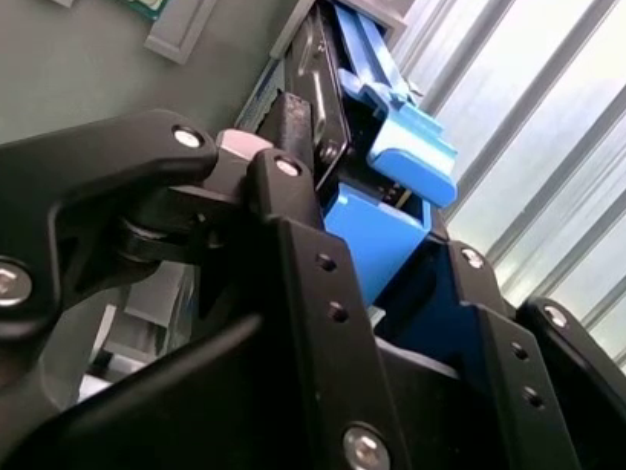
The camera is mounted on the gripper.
* **the disk @ <384, 161> distance to camera:** 124 millimeters.
* **measured depth of point <444, 290>:** 115 millimeters.
* **sensor-to-point <233, 161> distance:** 119 millimeters.
* **dist point <63, 13> to the disk @ <384, 161>:** 175 millimeters.
* **proximity winner point <124, 427> vs point <244, 115>:** Point <124, 427>.
* **depth order point <63, 13> vs point <138, 314> - farther:** Point <138, 314>.
